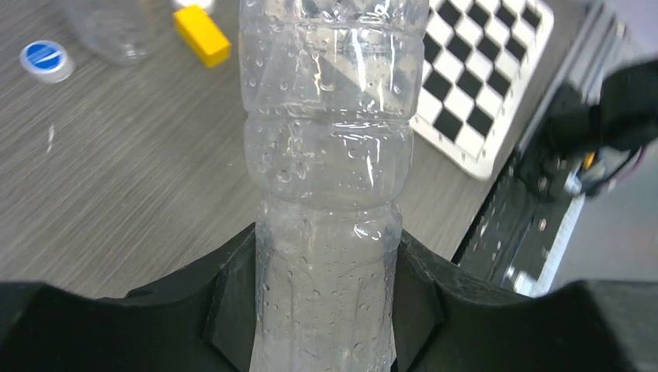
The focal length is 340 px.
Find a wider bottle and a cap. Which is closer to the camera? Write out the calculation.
Wider bottle: pixel (332, 52), depth ≈ 9.0 cm
Cap: pixel (46, 62), depth ≈ 27.4 cm
Depths: 9.0 < 27.4
Closer: wider bottle
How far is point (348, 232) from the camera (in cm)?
10.6
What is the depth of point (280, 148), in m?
0.100
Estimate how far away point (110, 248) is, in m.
0.277
